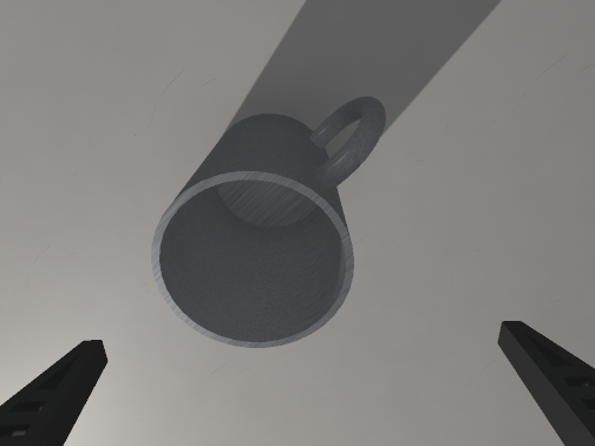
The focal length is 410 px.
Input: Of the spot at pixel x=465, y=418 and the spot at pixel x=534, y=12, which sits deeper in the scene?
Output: spot at pixel x=465, y=418
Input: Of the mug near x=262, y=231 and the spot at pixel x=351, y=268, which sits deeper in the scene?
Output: mug near x=262, y=231
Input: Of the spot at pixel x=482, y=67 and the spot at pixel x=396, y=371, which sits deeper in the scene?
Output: spot at pixel x=396, y=371
